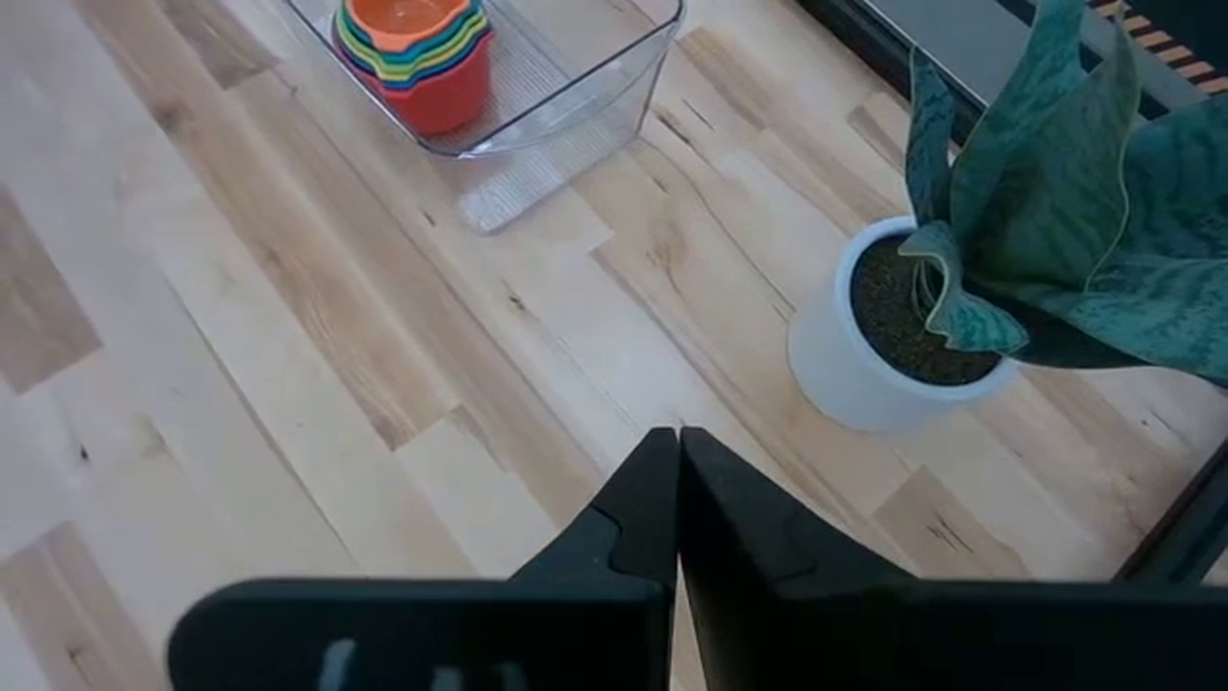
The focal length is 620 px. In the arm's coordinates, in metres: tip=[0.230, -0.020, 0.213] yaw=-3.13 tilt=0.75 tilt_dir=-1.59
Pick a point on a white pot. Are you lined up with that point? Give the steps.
White pot: at (854, 386)
Going straight down, the gripper lands at: (629, 553)
Gap right in the picture ≈ 0.109 m
Gap up in the picture ≈ 0.076 m
Picture right, in the arm's axes = (cos(yaw), sin(yaw)) = (cos(-3.13), sin(-3.13)) = (-1.000, -0.012)
Picture up, in the arm's axes = (-sin(yaw), cos(yaw)) = (0.012, -1.000)
Move = gap right * picture right + gap up * picture up = 0.109 * (-1.000, -0.012) + 0.076 * (0.012, -1.000) = (-0.108, -0.077) m
New position = tip + move = (0.230, -0.020) + (-0.108, -0.077) = (0.122, -0.097) m
Distance to move = sqrt((-0.108)^2 + (-0.077)^2) = 0.133 m
Lined up (within 0.02 m)? 0.133 >= 0.02, so no
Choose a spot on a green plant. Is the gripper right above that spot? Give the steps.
Green plant: at (1071, 233)
Going straight down, the gripper lands at: (629, 553)
Gap right in the picture ≈ 0.128 m
Gap up in the picture ≈ 0.081 m
Picture right, in the arm's axes = (cos(yaw), sin(yaw)) = (cos(-3.13), sin(-3.13)) = (-1.000, -0.012)
Picture up, in the arm's axes = (-sin(yaw), cos(yaw)) = (0.012, -1.000)
Move = gap right * picture right + gap up * picture up = 0.128 * (-1.000, -0.012) + 0.081 * (0.012, -1.000) = (-0.127, -0.083) m
New position = tip + move = (0.230, -0.020) + (-0.127, -0.083) = (0.103, -0.103) m
Distance to move = sqrt((-0.127)^2 + (-0.083)^2) = 0.152 m
Lined up (within 0.02 m)? 0.152 >= 0.02, so no
